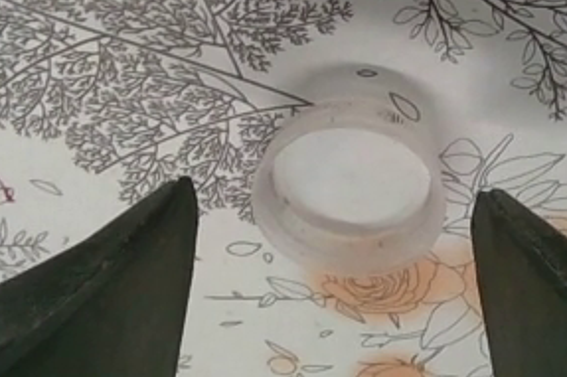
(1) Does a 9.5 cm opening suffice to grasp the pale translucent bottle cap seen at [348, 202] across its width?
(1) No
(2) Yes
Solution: 2
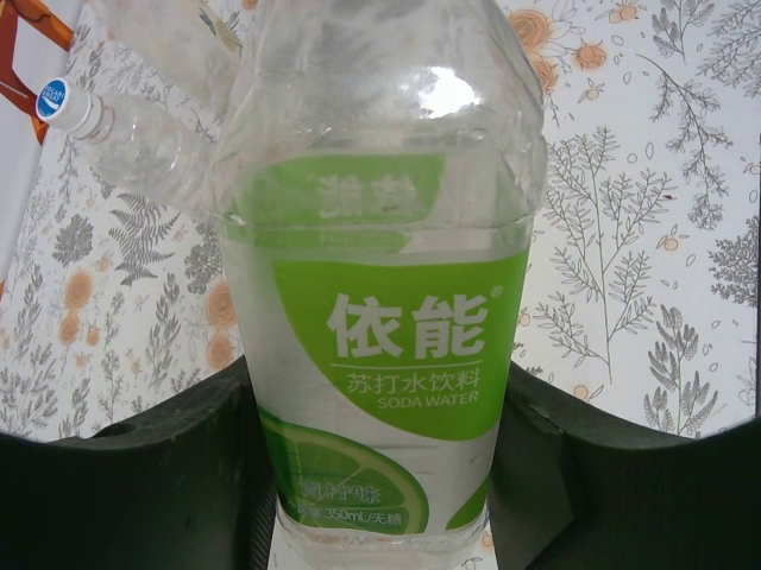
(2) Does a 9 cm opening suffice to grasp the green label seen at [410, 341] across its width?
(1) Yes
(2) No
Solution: 1
